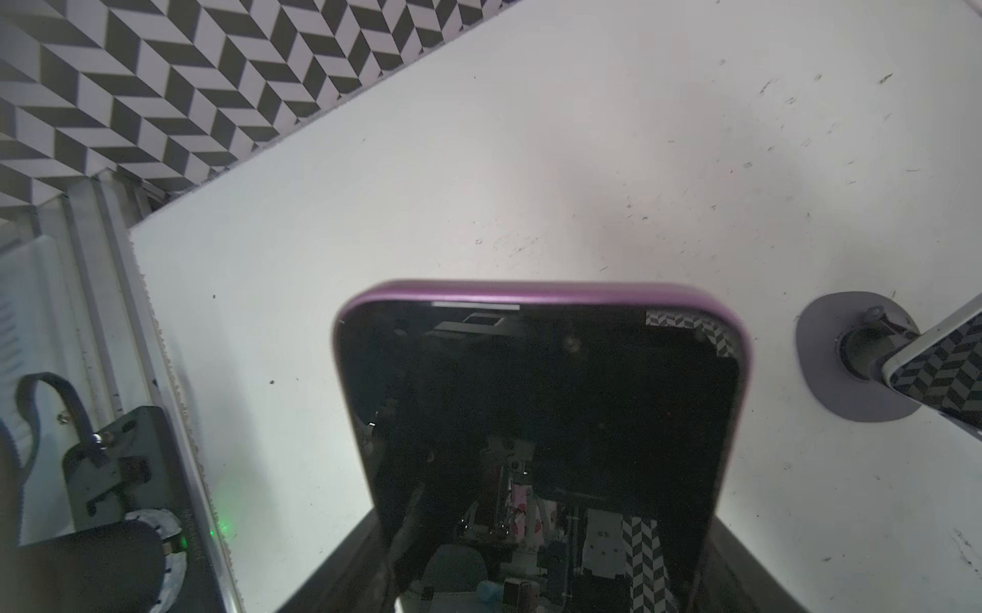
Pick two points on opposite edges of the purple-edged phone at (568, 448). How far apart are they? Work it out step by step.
True size ≈ 7.1 cm
Opposite edges: (359, 446), (728, 451)
Size in the image = sqrt((728 - 359)^2 + (451 - 446)^2) = 369 px
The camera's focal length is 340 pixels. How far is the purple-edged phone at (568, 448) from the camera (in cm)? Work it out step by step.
Depth = focal length * true size / size in the image = 340 * 7.1 / 369 = 6.5 cm
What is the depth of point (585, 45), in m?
0.303
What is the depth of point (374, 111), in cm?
30.3
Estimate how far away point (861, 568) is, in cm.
20.8
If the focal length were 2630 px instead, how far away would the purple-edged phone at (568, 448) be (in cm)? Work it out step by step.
Depth = focal length * true size / size in the image = 2630 * 7.1 / 369 = 50.6 cm
